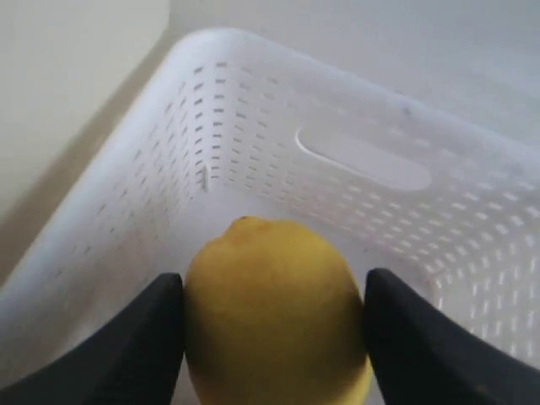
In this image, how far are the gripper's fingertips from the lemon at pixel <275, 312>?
That's about 0.017 meters.

